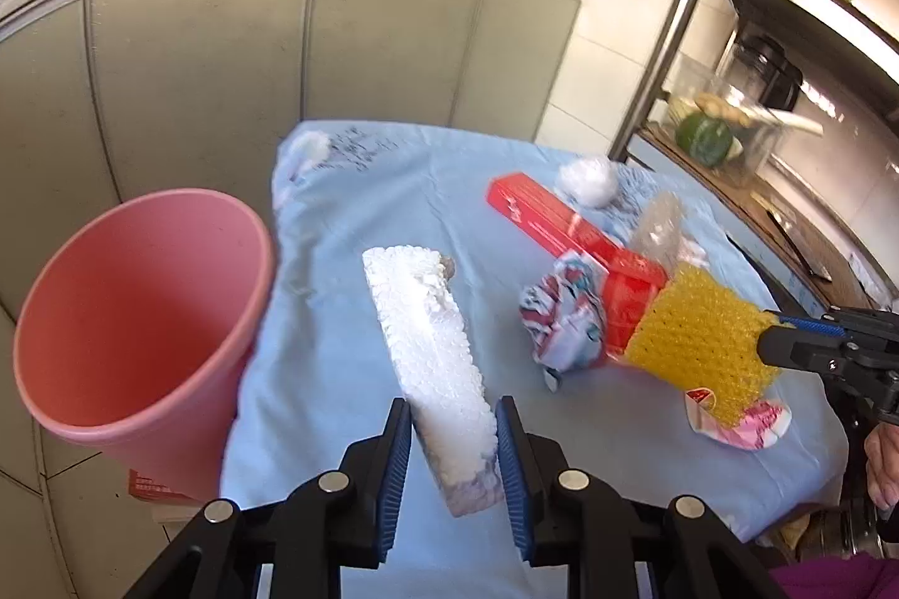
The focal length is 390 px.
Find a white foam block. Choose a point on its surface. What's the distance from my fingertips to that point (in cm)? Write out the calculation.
Where the fingertips would meet: at (454, 414), depth ≈ 13.1 cm
White foam block: at (433, 364), depth ≈ 12.7 cm
Ahead = object depth - fingertip depth = 12.7 - 13.1 = -0.4 cm
Right of the fingertips ≈ -0.7 cm
Down from the fingertips ≈ -1.8 cm
Distance = √(ahead² + right² + down²) = √((-0.4)² + (-0.7)² + (-1.8)²) = 2.0 cm
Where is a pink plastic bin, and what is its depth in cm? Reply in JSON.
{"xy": [138, 326], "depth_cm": 28.8}
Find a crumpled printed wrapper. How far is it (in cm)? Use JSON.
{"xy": [562, 314], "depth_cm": 21.4}
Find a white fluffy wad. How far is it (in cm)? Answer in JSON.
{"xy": [587, 182], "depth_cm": 35.3}
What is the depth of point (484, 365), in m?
0.229
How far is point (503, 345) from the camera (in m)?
0.243
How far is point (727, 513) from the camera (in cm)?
18.1
